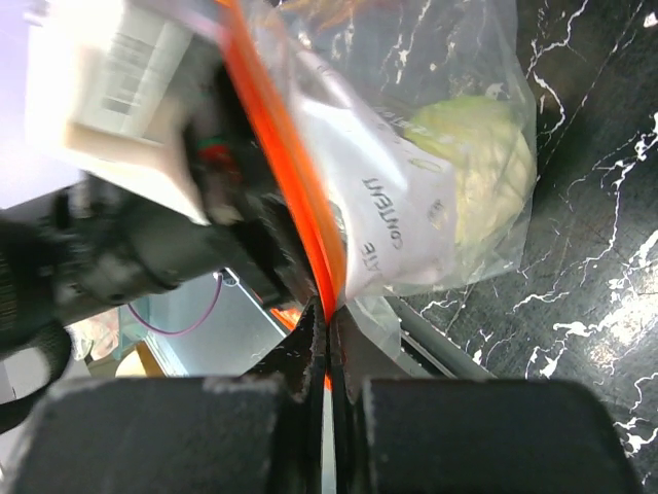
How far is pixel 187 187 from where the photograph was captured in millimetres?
135

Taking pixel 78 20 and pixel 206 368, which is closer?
pixel 78 20

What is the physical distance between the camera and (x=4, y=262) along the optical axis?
14.8 cm

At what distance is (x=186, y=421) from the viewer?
32 mm

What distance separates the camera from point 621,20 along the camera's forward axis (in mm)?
226

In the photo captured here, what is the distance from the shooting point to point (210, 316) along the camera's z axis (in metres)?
0.704

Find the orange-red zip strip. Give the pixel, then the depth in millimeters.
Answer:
(283, 175), 116 millimeters

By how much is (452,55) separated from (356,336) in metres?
0.269

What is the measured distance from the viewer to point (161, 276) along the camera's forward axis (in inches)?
6.67

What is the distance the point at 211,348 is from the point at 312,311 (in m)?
0.659

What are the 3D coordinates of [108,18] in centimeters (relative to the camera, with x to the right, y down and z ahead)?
(-4.9, -5.0, 8.6)

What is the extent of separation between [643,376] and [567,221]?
0.108 meters

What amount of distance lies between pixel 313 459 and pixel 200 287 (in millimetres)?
683

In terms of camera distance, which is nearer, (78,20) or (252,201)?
(78,20)

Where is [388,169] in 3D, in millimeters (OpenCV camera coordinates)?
(18, -26, 130)

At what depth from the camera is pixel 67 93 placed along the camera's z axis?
0.324 feet

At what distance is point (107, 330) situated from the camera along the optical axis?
0.875 metres

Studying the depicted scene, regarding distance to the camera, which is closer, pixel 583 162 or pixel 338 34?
pixel 583 162
